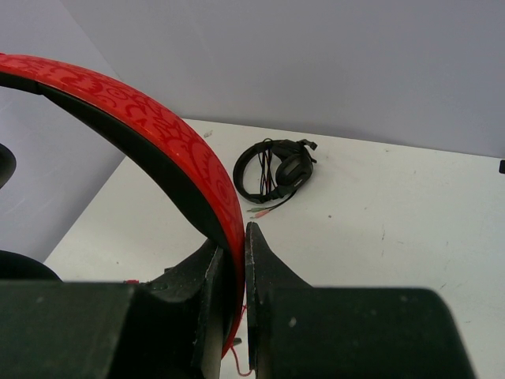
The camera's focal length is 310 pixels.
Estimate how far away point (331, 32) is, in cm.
55.8
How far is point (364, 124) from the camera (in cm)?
70.4
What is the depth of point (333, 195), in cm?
67.9
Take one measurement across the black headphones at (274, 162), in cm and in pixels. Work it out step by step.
Actual size ≈ 14.4 cm
Opposite edges: (274, 140), (274, 199)
Apparent size = 199 − 140 = 59 px
